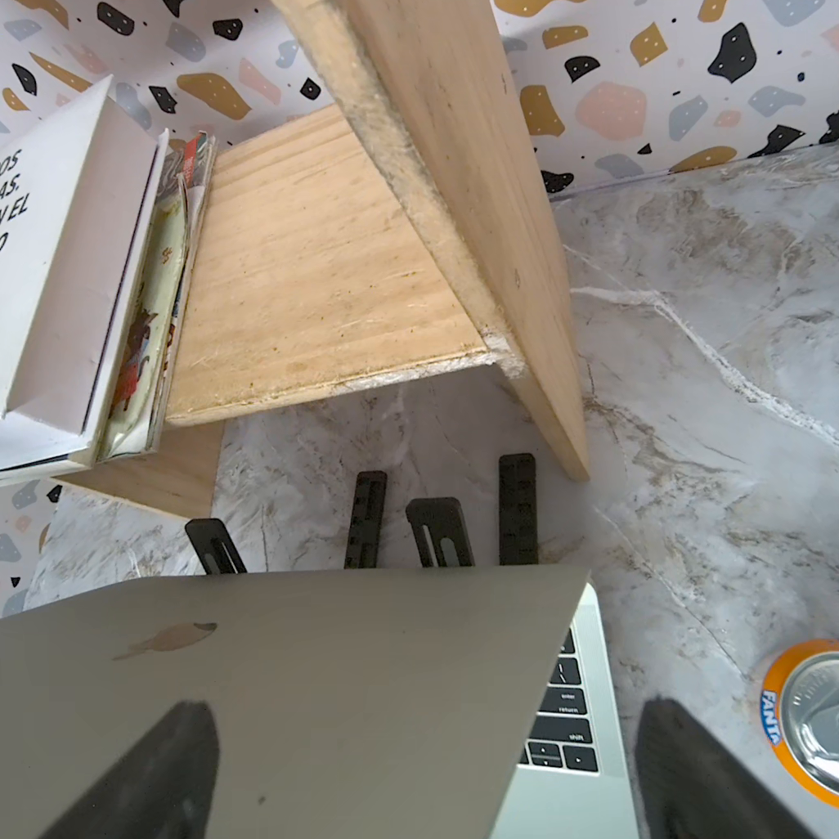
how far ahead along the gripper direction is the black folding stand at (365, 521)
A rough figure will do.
33 cm
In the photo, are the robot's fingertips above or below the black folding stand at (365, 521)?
below
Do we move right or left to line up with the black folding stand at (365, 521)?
left
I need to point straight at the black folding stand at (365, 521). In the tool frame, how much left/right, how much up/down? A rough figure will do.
left 6 cm / down 21 cm
